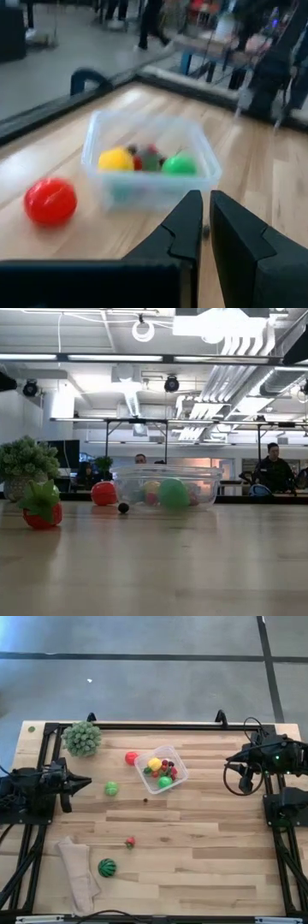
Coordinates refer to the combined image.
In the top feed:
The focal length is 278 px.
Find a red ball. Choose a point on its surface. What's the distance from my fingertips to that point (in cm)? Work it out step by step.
Where the fingertips would meet: pixel (211, 205), depth ≈ 11.0 cm
Red ball: pixel (49, 199), depth ≈ 28.0 cm
Forward = object depth − fingertip depth = 28.0 − 11.0 = 17.0 cm
Right of the fingertips ≈ -14.8 cm
Down from the fingertips ≈ 2.5 cm
Straight-line distance = √(forward² + right² + down²) = √(17.0² + (-14.8)² + 2.5²) = 22.7 cm
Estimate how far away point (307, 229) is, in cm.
38.4
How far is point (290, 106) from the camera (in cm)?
69.9
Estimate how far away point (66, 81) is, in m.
2.925
